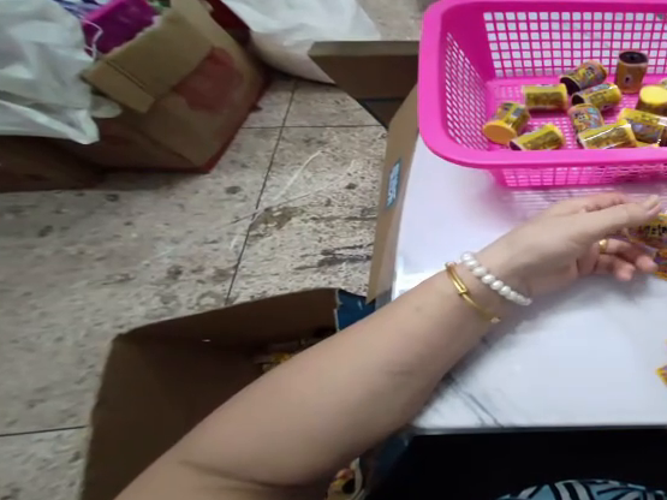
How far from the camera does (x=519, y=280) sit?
0.234 meters

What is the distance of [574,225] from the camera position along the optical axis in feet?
0.681

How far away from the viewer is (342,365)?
0.272 meters

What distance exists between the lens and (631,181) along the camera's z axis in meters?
0.288

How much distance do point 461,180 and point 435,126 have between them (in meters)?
0.091

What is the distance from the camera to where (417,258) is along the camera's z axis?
13.73 inches

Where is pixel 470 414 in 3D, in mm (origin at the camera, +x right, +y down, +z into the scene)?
(76, 151, 277)

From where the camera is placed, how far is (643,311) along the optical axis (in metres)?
0.242

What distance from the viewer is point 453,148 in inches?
11.19

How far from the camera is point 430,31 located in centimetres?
35.1

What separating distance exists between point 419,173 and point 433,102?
0.336ft

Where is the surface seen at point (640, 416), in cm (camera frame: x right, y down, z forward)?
(17.9, 15.9, 21.7)

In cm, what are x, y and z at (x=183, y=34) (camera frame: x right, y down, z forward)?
(-31.4, -70.3, 137.3)

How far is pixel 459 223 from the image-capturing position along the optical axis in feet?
1.150
